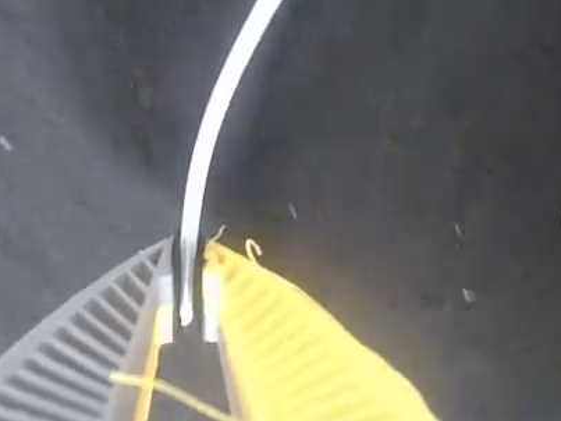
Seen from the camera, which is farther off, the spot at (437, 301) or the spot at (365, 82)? spot at (437, 301)
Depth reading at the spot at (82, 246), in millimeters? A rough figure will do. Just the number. 136
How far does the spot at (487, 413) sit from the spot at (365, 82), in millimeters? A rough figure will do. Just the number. 110
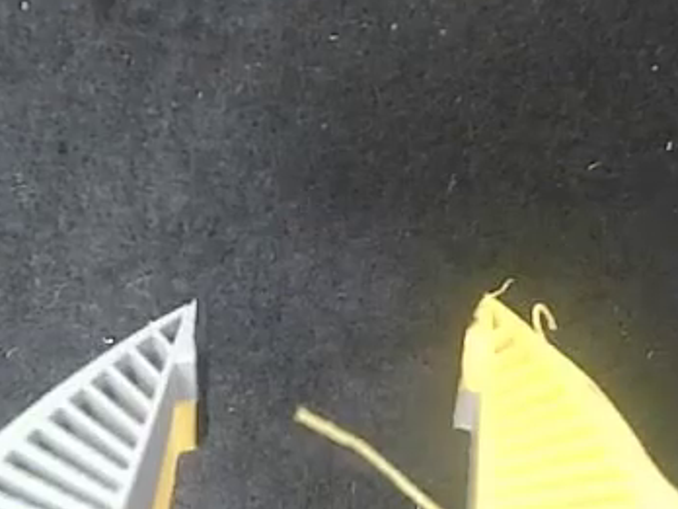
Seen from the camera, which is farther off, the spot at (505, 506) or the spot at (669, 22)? spot at (669, 22)
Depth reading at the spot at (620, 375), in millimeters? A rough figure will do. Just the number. 170
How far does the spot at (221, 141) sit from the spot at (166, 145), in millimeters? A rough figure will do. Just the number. 9
